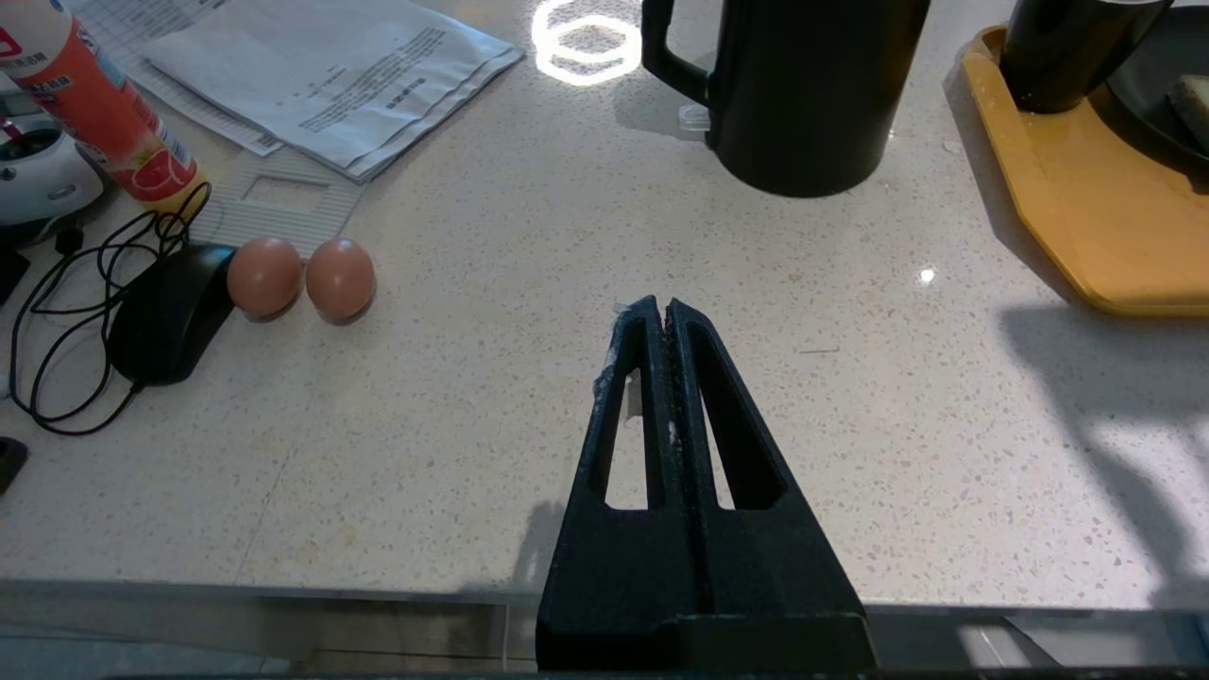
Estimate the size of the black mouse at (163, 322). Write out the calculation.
Physical span ≈ 10.7 cm
Endpoints: (128, 378), (213, 246)
Apparent span = √((213 - 128)² + (378 - 246)²) = 157 px
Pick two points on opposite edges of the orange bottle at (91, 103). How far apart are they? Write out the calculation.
Physical span ≈ 5.5 cm
Endpoints: (65, 131), (121, 72)
Apparent span = √((121 - 65)² + (131 - 72)²) = 81 px
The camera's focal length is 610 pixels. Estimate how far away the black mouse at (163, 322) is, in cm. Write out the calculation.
Depth = focal length × physical span / apparent span = 610 × 10.7 / 157 = 41.6 cm
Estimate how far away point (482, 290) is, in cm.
43.4
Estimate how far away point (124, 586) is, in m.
0.342
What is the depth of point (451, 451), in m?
0.371
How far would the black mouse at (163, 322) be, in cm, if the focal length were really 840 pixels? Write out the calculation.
Depth = focal length × physical span / apparent span = 840 × 10.7 / 157 = 57.2 cm
